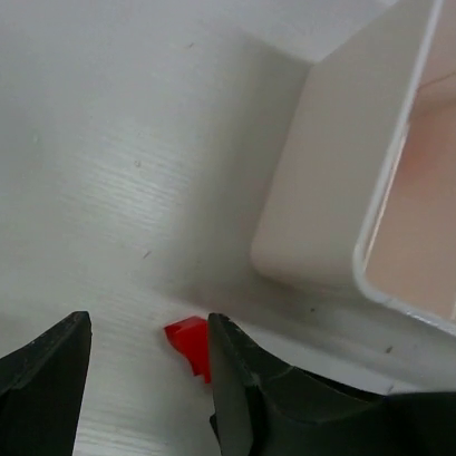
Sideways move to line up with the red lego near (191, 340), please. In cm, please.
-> 1.5 centimeters to the right.
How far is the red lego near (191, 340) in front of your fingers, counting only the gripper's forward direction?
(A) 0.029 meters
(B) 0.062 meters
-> A
